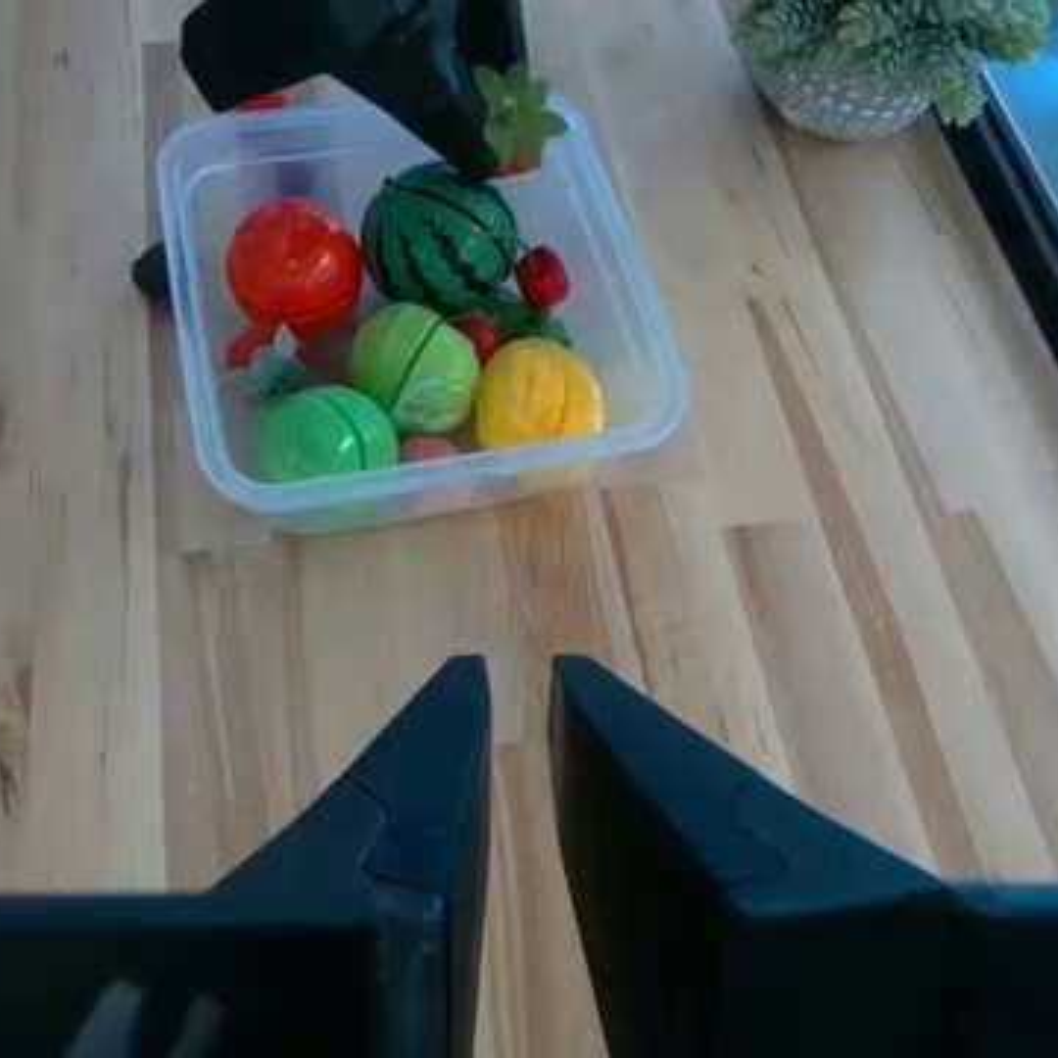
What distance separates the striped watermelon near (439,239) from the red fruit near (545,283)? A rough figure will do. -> ~2 in
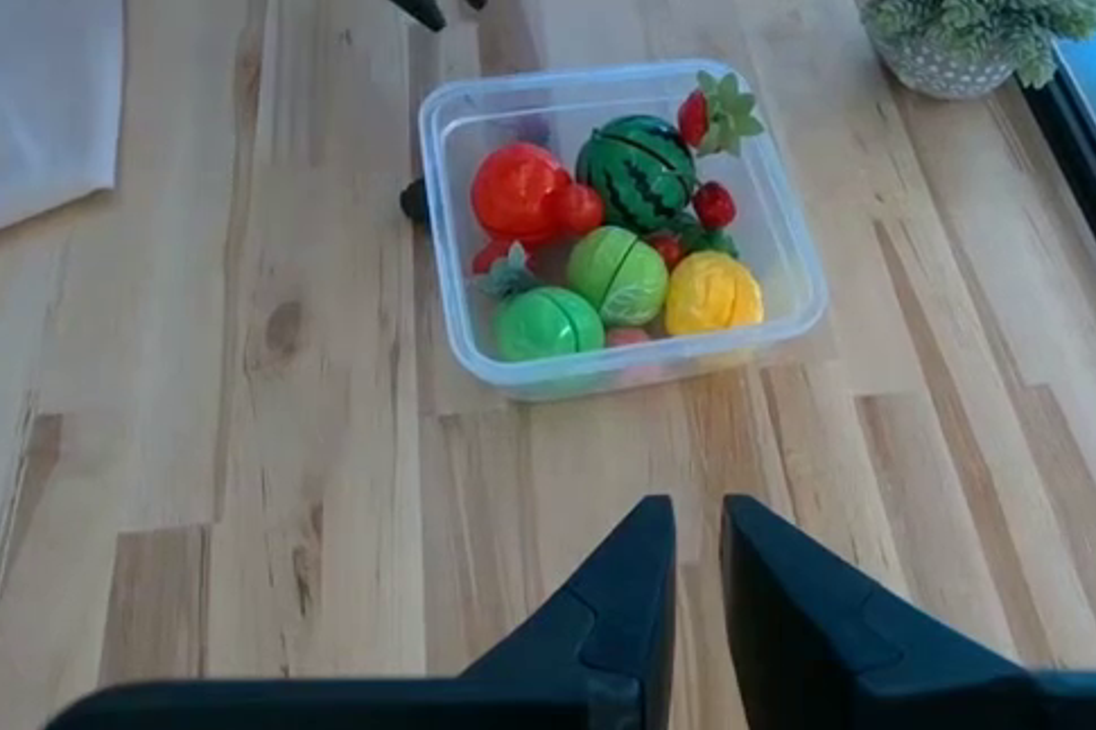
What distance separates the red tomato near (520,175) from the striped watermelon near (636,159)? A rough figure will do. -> ~3 in
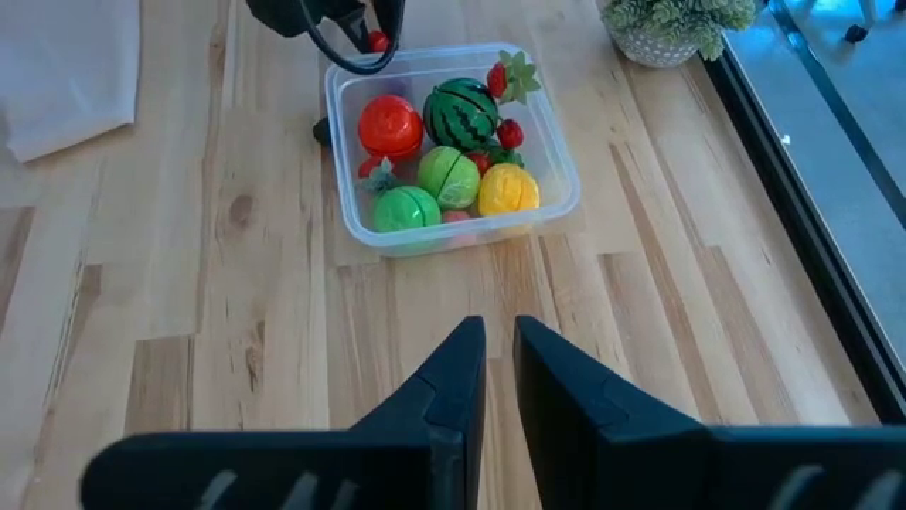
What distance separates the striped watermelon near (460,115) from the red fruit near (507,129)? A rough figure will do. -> ~2 in
